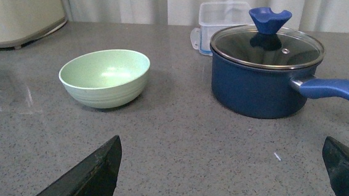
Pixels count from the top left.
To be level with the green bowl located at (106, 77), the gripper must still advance 0.31 m.
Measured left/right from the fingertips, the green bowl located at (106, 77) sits 0.17 m left.
